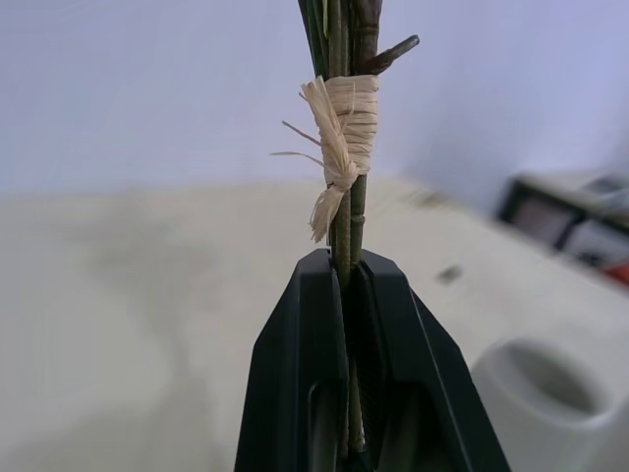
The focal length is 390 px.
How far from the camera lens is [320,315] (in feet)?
0.22

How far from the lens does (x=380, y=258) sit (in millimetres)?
85

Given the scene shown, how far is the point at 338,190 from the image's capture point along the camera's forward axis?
0.08m

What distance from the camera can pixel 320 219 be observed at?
0.280 feet

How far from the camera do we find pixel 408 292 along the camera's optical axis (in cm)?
7.4

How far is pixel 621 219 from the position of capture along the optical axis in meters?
1.02

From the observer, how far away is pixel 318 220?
0.09 meters

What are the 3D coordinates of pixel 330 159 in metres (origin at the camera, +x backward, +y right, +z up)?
(-0.082, 0.003, 0.016)

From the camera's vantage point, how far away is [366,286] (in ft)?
0.25

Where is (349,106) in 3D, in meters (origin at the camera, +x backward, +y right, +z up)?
(-0.080, 0.007, 0.027)

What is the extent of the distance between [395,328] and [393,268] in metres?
0.02

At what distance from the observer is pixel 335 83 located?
80mm

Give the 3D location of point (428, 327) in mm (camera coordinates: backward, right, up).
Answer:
(-68, 20, -16)

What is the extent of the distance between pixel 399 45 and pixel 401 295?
0.06 meters

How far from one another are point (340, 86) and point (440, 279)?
453mm

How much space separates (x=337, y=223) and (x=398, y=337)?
0.095 feet
